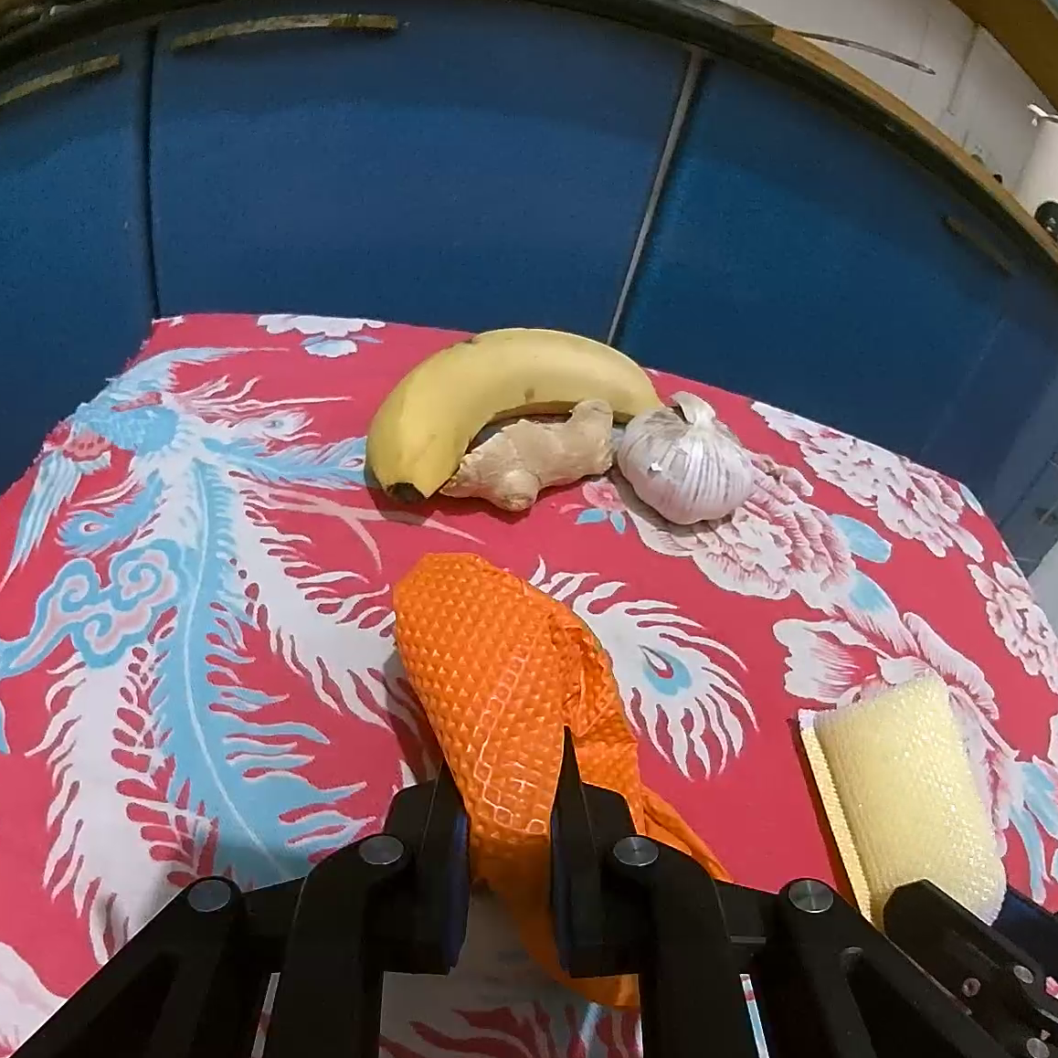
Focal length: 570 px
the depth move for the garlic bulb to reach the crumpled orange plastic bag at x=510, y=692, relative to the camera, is closer
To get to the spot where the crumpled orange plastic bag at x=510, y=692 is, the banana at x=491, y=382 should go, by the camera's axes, 8 mm to the right, 99 mm down and 107 mm back.
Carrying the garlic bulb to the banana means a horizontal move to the left in the frame.
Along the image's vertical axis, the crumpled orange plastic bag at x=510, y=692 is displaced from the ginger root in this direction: down.
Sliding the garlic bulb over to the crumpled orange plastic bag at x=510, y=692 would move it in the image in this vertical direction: down.
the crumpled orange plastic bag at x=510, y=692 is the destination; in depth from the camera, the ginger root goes closer
